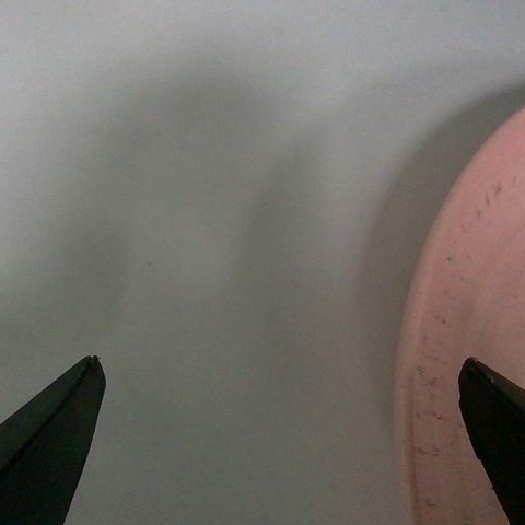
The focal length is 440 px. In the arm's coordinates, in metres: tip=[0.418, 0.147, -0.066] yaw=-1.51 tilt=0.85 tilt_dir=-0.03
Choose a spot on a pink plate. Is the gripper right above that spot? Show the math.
Pink plate: pixel (506, 327)
Where the gripper would land: (258, 367)
Error right in the picture ≈ 0.068 m
Error up in the picture ≈ 0.012 m
Picture right, in the arm's axes = (cos(yaw), sin(yaw)) = (cos(-1.51), sin(-1.51)) = (0.061, -0.998)
Picture up, in the arm's axes = (-sin(yaw), cos(yaw)) = (0.998, 0.061)
Move = error right × picture right + error up × picture up = 0.068 × (0.061, -0.998) + 0.012 × (0.998, 0.061) = (0.016, -0.067) m
Target = tip + move = (0.418, 0.147) + (0.016, -0.067) = (0.434, 0.080) m
Length of the move = √(0.016² + (-0.067)²) = 0.069 m
Lined up (within 0.02 m)? 0.069 ≥ 0.02, so no
